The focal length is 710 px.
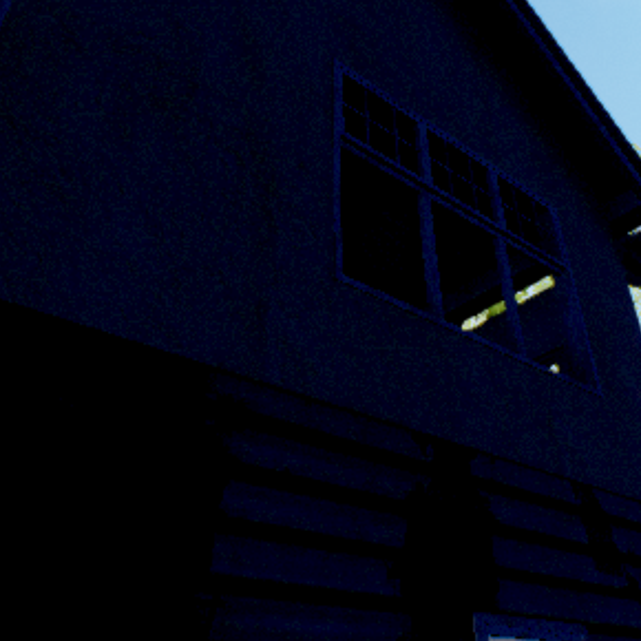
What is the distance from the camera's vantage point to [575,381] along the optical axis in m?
5.64

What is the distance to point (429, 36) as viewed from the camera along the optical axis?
6664 millimetres

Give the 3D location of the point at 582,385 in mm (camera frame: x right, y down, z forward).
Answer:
(2145, 507, 5685)

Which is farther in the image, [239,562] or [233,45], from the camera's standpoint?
[233,45]

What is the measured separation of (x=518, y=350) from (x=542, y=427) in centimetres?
62

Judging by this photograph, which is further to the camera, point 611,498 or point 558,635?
point 611,498

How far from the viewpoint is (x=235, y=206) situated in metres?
4.01

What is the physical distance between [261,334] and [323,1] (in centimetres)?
330

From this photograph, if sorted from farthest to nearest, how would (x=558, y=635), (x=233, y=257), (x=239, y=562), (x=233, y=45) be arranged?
(x=233, y=45)
(x=558, y=635)
(x=233, y=257)
(x=239, y=562)

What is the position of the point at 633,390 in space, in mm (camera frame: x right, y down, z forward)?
(2841, 606, 6282)

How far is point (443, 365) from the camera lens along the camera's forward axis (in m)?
4.63

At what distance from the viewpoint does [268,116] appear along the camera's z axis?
14.8ft

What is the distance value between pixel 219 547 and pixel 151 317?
3.45 feet

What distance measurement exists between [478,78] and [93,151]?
15.6ft

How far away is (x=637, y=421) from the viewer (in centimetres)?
608

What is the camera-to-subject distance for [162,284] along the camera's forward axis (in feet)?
11.4

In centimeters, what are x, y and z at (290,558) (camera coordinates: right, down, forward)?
(-11, 104, 335)

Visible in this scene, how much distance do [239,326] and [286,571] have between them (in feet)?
3.84

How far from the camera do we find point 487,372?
16.2ft

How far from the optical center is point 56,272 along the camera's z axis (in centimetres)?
316

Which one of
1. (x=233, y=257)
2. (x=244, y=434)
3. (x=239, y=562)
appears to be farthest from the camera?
(x=233, y=257)

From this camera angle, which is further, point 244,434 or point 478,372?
point 478,372

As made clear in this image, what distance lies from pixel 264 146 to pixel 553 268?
10.7ft
